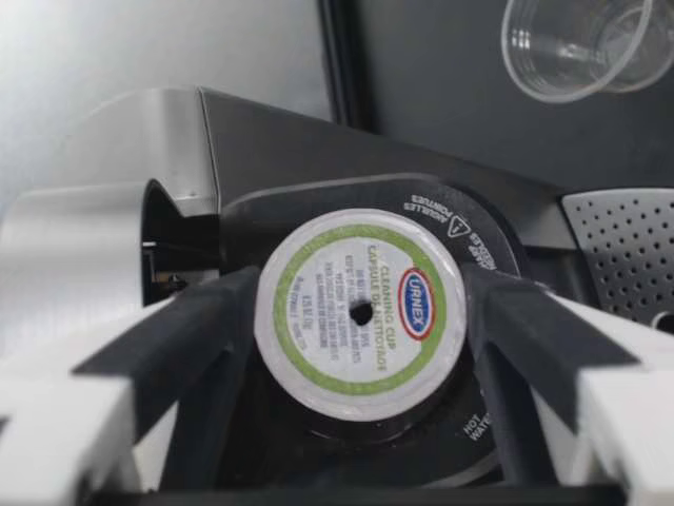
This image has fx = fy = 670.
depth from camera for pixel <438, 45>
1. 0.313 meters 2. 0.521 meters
2

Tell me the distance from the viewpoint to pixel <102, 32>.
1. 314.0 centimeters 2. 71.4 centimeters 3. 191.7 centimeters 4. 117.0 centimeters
2

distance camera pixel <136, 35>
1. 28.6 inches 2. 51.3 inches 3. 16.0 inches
1

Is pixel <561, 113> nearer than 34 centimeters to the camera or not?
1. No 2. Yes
1

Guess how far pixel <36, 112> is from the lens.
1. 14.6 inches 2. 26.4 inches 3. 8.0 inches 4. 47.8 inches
2

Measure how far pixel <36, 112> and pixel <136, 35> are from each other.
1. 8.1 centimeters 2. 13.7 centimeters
2

